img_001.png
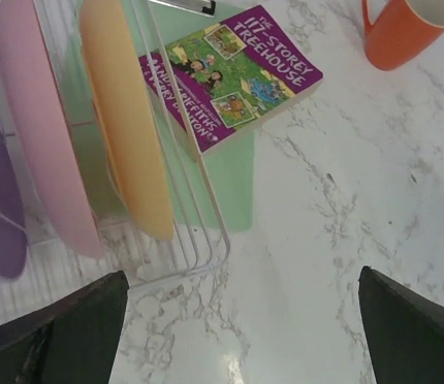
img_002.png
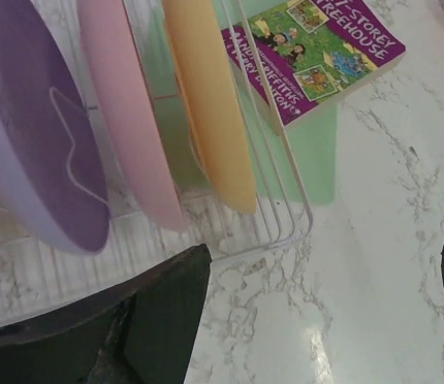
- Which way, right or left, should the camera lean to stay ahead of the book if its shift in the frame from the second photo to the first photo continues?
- left
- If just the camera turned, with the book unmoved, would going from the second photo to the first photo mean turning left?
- no
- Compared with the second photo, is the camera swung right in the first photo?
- yes
